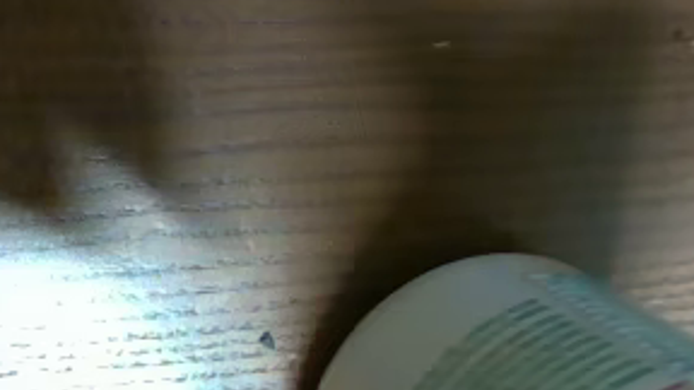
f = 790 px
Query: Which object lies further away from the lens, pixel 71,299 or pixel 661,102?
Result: The farther one is pixel 661,102.
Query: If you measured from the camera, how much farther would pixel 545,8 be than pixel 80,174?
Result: Just about 2.3 centimetres.
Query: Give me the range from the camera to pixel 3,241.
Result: That's 11.1 centimetres.
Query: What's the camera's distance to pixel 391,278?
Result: Looks like 14.3 centimetres.
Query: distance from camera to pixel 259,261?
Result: It's 13.1 centimetres away.
